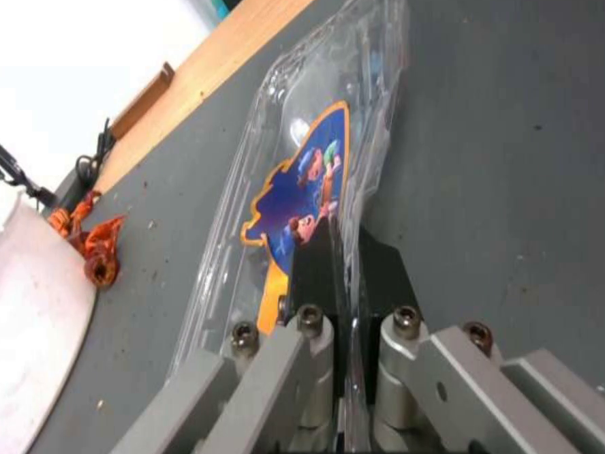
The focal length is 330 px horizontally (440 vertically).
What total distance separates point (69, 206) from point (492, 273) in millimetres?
649

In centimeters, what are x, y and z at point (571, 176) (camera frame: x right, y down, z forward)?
(9.5, -1.3, 11.3)

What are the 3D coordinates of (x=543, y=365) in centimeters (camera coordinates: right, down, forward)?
(5.3, 2.3, 7.0)

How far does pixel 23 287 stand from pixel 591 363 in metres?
0.347

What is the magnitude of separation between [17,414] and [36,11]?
20.95 inches

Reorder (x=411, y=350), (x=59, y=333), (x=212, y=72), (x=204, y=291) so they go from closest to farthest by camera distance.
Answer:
(x=411, y=350) < (x=204, y=291) < (x=59, y=333) < (x=212, y=72)

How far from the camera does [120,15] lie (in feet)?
1.773

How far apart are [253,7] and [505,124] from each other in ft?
1.419

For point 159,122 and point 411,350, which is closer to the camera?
point 411,350

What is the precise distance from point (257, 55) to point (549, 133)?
31.0cm

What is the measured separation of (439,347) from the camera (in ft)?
0.242

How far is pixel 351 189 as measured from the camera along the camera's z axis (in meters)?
0.148

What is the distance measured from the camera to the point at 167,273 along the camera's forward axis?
0.264 meters

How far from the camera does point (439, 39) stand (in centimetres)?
19.2

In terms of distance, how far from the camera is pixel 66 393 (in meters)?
0.275

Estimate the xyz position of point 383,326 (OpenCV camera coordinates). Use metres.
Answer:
(0.022, 0.021, 0.090)

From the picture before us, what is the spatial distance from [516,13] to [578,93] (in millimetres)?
58

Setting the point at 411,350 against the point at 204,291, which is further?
the point at 204,291

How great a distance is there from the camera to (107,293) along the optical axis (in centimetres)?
31.9

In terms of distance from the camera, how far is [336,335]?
0.094 metres

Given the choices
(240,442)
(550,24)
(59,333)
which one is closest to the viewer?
(240,442)

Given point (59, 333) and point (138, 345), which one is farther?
point (59, 333)

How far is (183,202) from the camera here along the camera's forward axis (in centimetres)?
30.9
